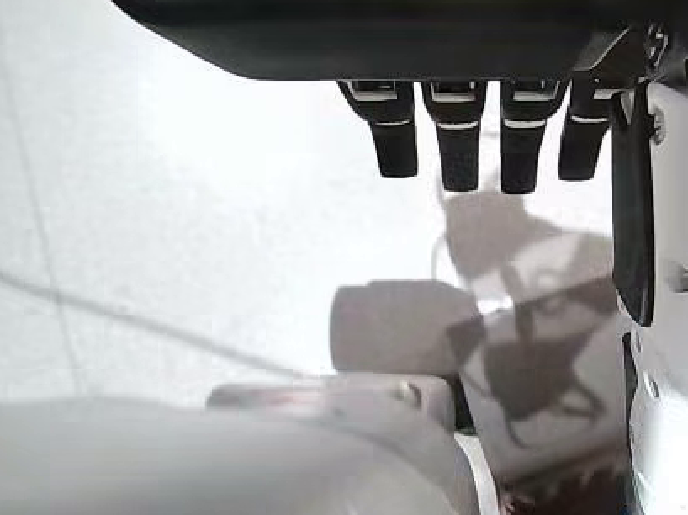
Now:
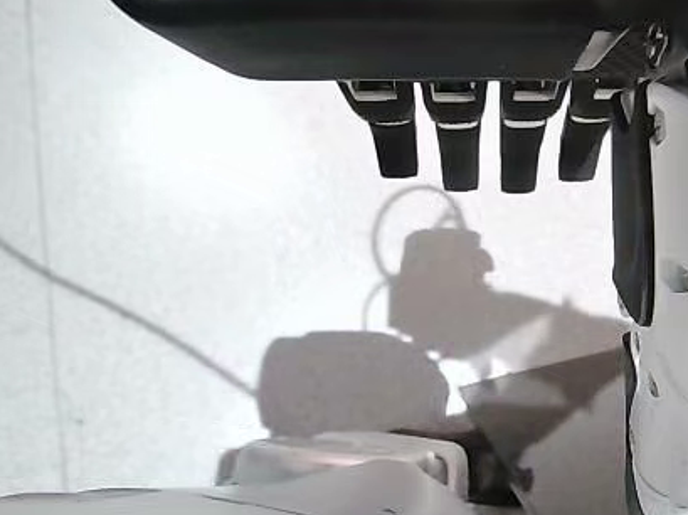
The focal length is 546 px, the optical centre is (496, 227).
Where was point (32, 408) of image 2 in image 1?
[57, 380]
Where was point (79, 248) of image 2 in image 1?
[75, 228]
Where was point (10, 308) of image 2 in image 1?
[22, 292]
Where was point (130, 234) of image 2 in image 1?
[120, 211]
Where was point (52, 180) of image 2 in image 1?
[41, 167]
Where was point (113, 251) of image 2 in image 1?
[107, 228]
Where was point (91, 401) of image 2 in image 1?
[108, 369]
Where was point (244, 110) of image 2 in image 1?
[211, 75]
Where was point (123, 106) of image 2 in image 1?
[95, 87]
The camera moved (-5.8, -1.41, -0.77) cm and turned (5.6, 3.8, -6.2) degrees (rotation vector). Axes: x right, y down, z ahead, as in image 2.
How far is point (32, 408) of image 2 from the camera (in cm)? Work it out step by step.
Same point in image 1: (57, 380)
Lens distortion: small
Without the rotation = (57, 380) rotated by (-5.6, -3.8, 6.2) degrees = (-39, 395)
Disparity in x = -39 - 32 = -71 px
Pixels from centre = -39 - 496 = -535 px
Depth = (focal length * move right - pixels from centre * move ahead) / disparity = (546 * (-5.8) - (-535) * (-0.77)) / (-71) = (-3166.8 - 411.95) / (-71) = -3578.75 / (-71) = 50.4 cm
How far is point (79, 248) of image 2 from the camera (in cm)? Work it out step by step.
Same point in image 1: (75, 228)
Lens distortion: small
Without the rotation = (75, 228) rotated by (-5.6, -3.8, 6.2) degrees = (13, 233)
Disparity in x = 13 - 79 = -66 px
Pixels from centre = 13 - 496 = -483 px
Depth = (focal length * move right - pixels from centre * move ahead) / disparity = (546 * (-5.8) - (-483) * (-0.77)) / (-66) = (-3166.8 - 371.91) / (-66) = -3538.71 / (-66) = 53.6 cm
